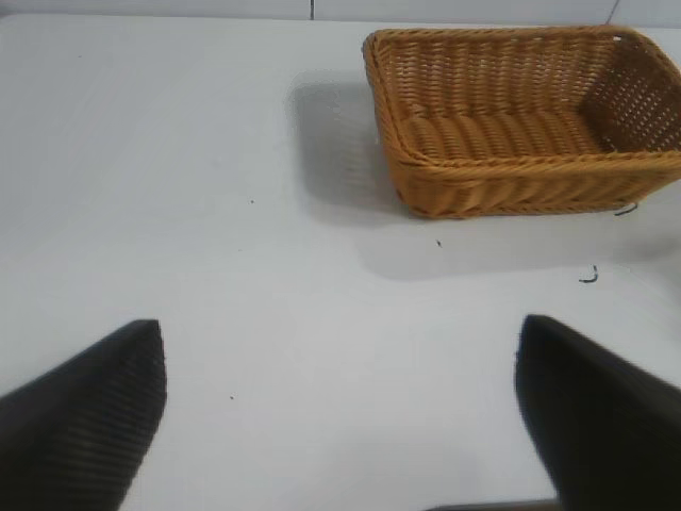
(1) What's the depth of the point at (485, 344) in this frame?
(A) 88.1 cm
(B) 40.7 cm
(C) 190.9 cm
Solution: (B) 40.7 cm
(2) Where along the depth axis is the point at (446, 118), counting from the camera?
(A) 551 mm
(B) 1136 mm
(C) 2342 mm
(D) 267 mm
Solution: (A) 551 mm
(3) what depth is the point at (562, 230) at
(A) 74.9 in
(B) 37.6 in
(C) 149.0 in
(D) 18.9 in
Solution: (D) 18.9 in
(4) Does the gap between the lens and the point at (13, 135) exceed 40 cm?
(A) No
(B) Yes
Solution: (B) Yes
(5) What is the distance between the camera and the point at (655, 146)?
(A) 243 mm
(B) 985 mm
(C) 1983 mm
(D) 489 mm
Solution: (D) 489 mm
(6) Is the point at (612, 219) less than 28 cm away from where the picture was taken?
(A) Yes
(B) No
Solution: (B) No
